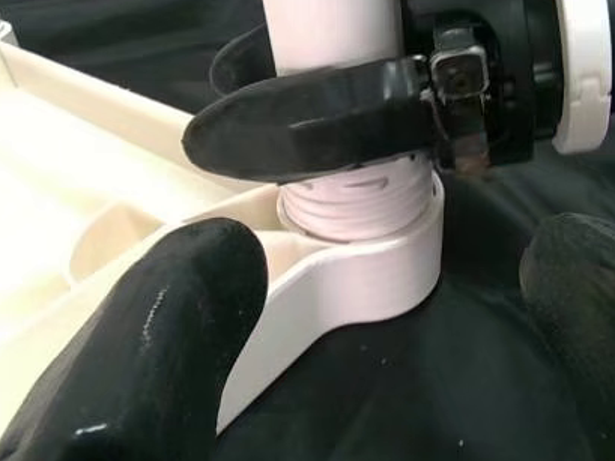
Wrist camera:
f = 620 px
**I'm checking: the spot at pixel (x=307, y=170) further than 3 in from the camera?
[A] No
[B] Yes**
[B]

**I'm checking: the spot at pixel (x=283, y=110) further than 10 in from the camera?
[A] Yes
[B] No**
[B]

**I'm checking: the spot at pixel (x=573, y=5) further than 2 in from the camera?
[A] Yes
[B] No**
[A]

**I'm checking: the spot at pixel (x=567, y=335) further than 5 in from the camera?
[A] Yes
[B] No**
[B]

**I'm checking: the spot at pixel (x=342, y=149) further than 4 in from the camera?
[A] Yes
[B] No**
[A]

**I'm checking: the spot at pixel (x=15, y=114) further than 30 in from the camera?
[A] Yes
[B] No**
[B]

